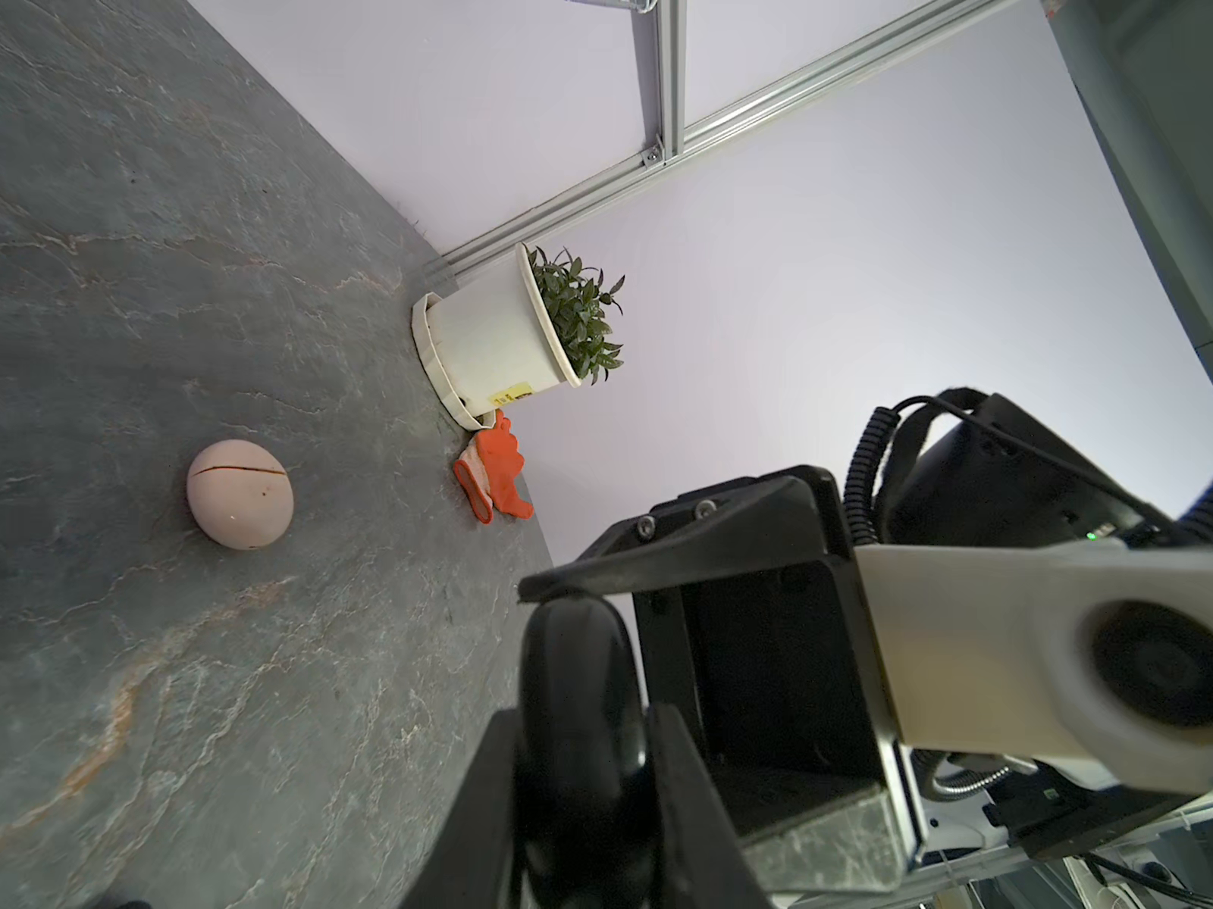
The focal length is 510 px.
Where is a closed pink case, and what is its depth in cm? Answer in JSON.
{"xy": [240, 493], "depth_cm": 23.1}
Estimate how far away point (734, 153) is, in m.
0.81
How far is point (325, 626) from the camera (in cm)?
27.8
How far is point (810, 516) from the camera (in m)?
0.13
